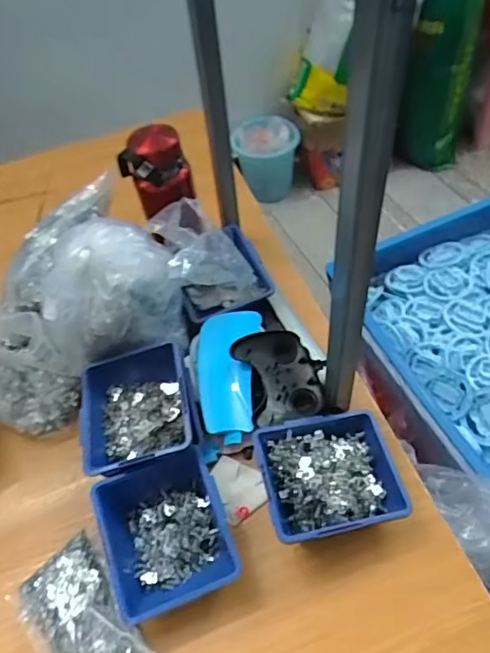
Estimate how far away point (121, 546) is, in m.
0.50
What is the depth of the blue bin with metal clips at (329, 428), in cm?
55.5
